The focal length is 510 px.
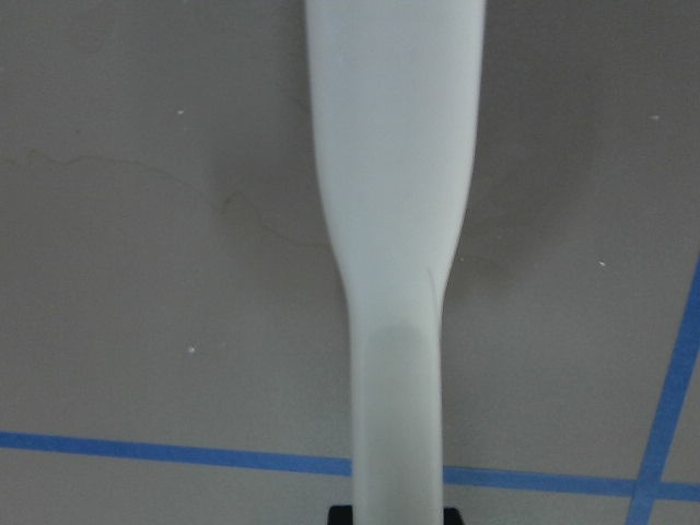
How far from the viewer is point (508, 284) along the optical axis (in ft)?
0.671

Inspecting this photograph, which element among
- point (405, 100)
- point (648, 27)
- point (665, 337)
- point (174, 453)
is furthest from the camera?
point (174, 453)

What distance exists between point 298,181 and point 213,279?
57mm

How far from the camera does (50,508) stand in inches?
10.58

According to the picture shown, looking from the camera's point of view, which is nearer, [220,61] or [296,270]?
[220,61]

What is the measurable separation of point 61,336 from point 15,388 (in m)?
0.042

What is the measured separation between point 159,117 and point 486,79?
4.82 inches

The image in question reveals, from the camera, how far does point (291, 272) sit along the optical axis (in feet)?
0.691

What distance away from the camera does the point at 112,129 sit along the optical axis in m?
0.197

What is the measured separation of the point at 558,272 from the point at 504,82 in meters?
0.077

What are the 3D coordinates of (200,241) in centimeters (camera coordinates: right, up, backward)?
(-6.2, 0.8, -20.9)

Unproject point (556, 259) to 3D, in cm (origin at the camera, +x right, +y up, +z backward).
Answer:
(8.1, 0.0, -19.9)

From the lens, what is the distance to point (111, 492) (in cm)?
26.1

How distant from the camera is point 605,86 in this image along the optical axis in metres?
0.177

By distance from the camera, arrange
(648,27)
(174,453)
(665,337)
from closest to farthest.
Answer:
1. (648,27)
2. (665,337)
3. (174,453)

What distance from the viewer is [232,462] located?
0.811 ft

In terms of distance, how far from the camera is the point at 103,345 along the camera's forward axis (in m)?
0.231

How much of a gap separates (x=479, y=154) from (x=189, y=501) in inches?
8.65

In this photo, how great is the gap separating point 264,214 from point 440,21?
9.7cm

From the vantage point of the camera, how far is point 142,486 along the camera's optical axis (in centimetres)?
25.8

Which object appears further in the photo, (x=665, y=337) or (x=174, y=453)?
(x=174, y=453)

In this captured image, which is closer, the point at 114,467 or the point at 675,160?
the point at 675,160

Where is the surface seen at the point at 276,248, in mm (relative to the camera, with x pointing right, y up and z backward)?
(-31, 5, -208)
